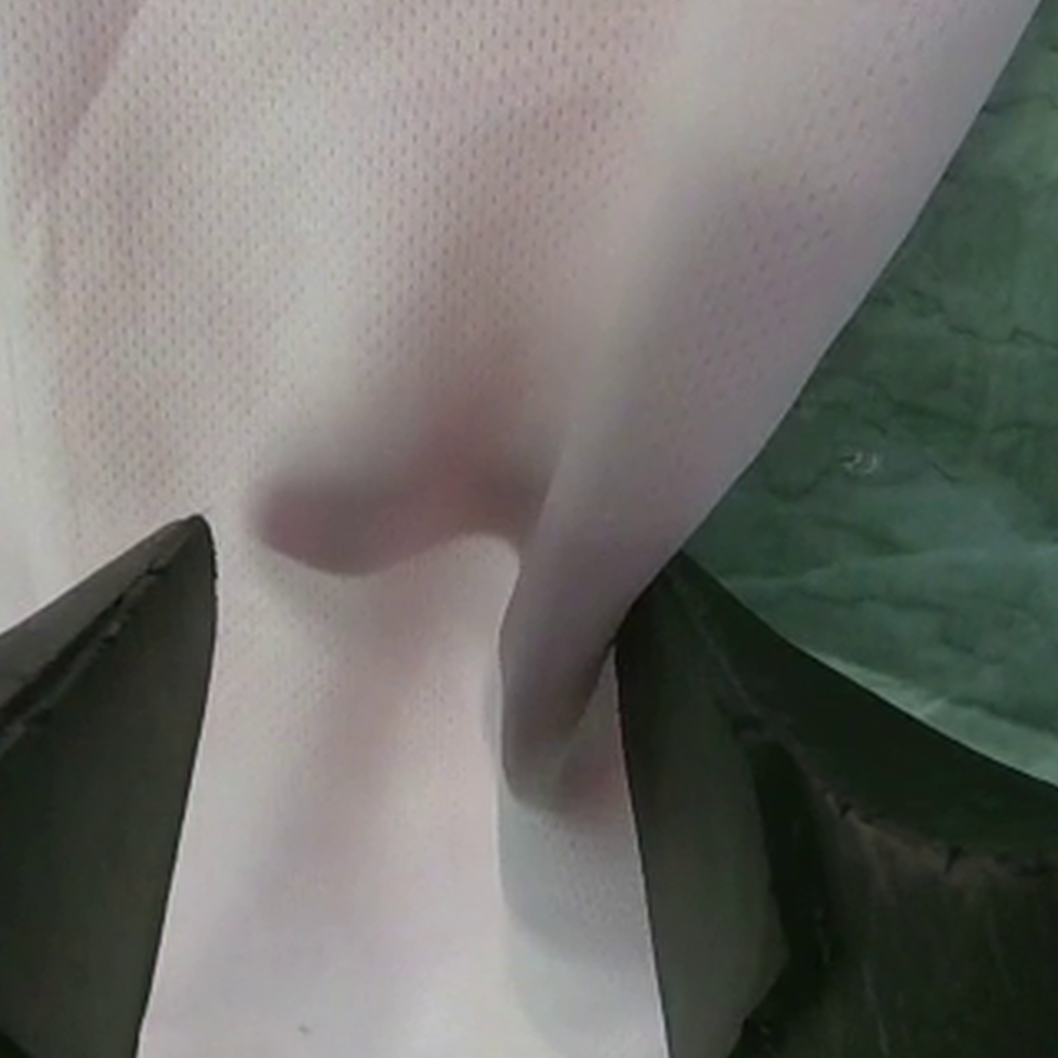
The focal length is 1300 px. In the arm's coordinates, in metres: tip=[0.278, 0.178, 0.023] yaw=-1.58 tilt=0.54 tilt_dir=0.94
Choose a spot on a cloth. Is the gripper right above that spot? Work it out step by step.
Cloth: at (338, 81)
Going straight down, the gripper lands at: (437, 518)
Error right in the image ~ -0.010 m
Error up in the image ~ 0.052 m
Image right, in the arm's axes = (cos(yaw), sin(yaw)) = (cos(-1.58), sin(-1.58)) = (-0.009, -1.000)
Image up, in the arm's axes = (-sin(yaw), cos(yaw)) = (1.000, -0.009)
Move = error right * image right + error up * image up = -0.010 * (-0.009, -1.000) + 0.052 * (1.000, -0.009) = (0.052, 0.010) m
Target = tip + move = (0.278, 0.178) + (0.052, 0.010) = (0.330, 0.188) m
Length of the move = sqrt(0.052**2 + 0.010**2) = 0.053 m
Lined up (within 0.02 m)? 0.053 >= 0.02, so no
